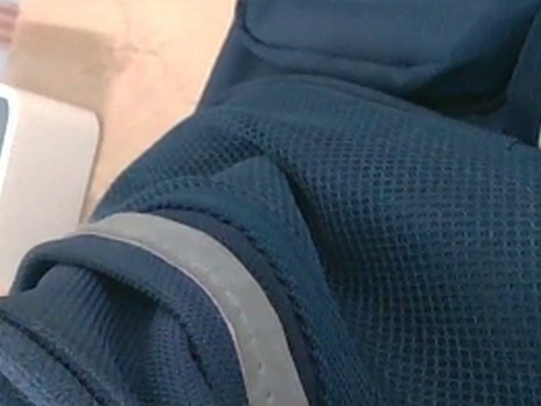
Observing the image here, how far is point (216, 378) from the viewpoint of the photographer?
0.316ft

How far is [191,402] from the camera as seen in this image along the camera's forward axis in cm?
8.7

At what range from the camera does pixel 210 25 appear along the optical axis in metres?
0.451

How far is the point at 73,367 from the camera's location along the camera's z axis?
0.251ft

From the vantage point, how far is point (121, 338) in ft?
0.305

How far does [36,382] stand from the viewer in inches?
2.91

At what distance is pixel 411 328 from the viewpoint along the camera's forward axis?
6.34 inches

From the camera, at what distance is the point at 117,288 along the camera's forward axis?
0.100 meters

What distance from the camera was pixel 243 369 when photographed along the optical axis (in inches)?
4.05
